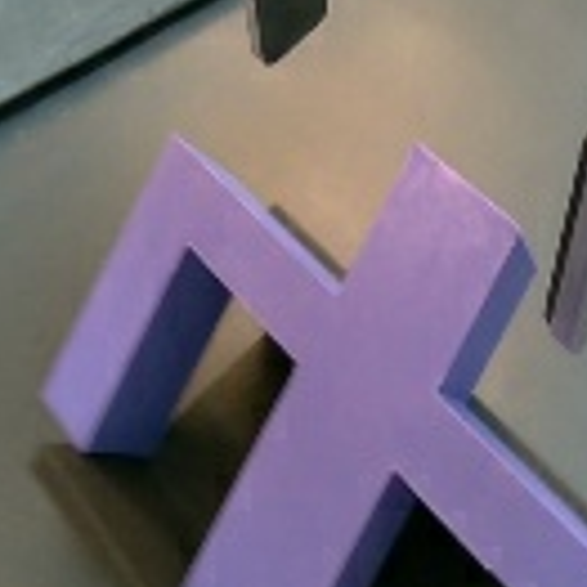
Need the closer of the spot at pixel (311, 293) and the spot at pixel (208, 118) to the camera. Answer: Going with the spot at pixel (311, 293).
How far off is the spot at pixel (441, 181) from whoever took this picture? Report lengths in millimetres. Answer: Estimated at 158 millimeters.
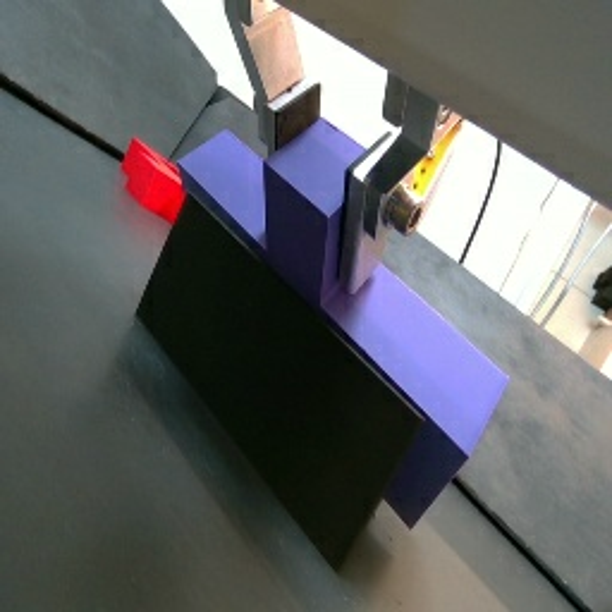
Need the closer of the spot at pixel (402, 206) and the fixture @ (278, 419) to the camera. Answer: Going with the spot at pixel (402, 206).
How far off is the spot at pixel (350, 431) from whoever took this picture? Report lengths in millimetres. Answer: Estimated at 127 millimeters.
